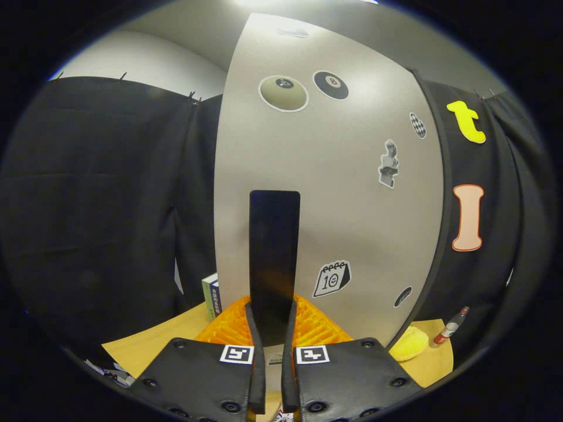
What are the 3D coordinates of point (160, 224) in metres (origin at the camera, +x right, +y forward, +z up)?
(-0.665, 0.907, -0.077)

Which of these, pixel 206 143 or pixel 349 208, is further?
pixel 206 143

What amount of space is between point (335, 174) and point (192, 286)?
1126 mm

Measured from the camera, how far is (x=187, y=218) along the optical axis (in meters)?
0.961

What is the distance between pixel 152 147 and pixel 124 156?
0.192 metres

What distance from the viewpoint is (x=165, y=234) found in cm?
92.9

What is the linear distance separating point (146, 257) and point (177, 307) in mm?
428

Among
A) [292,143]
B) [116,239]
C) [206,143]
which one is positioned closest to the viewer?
[292,143]

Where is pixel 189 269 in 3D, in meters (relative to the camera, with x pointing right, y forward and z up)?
(-0.525, 0.963, -0.379)

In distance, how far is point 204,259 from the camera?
92.7 cm

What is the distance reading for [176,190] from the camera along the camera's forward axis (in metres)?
0.992

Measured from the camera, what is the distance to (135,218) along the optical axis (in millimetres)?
788

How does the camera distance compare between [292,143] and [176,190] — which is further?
[176,190]

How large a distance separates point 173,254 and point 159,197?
1.262ft

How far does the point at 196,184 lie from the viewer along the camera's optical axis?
3.083 feet

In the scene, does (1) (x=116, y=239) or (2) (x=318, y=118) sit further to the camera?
(1) (x=116, y=239)

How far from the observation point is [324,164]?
157 mm

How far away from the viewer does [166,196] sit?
0.948 meters

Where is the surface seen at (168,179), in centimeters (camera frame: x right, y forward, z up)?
(-64.8, 95.4, 21.4)

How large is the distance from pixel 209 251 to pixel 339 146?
36.16 inches

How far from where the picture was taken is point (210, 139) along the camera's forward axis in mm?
947

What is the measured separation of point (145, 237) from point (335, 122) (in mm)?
1050

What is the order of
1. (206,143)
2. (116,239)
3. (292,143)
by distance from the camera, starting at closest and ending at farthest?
(292,143) → (116,239) → (206,143)
